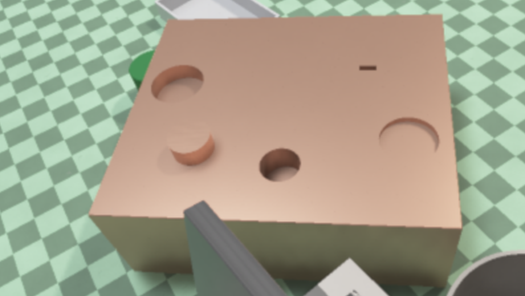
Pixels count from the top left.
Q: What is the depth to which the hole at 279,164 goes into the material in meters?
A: 0.017m.
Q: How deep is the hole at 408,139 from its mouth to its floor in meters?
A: 0.004m.
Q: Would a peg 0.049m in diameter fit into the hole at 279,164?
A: No.
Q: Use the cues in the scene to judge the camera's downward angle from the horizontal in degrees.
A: 50 deg.
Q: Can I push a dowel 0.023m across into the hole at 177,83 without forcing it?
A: Yes.
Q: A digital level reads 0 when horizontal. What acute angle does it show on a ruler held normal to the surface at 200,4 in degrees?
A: 89 deg.
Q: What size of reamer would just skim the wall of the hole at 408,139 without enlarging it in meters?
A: 0.033m.
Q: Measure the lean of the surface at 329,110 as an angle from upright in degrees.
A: 90 deg.
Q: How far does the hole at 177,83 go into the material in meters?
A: 0.012m.
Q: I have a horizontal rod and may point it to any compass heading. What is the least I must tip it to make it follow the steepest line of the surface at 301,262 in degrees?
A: 90 deg.
